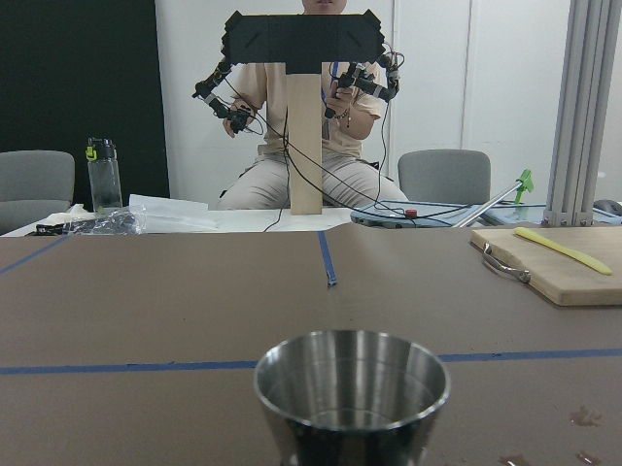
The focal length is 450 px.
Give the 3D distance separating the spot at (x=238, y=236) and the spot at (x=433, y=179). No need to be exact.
roughly 1.5 m
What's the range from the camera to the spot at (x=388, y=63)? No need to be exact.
roughly 1.3 m
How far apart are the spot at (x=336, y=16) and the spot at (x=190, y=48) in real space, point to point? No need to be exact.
roughly 1.5 m
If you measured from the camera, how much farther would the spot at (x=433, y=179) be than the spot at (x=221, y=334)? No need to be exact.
roughly 1.6 m
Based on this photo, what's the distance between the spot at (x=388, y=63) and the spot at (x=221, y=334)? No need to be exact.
roughly 1.1 m
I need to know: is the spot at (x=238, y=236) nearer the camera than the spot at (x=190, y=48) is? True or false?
true
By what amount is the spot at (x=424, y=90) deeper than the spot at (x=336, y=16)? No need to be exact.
roughly 1.4 m
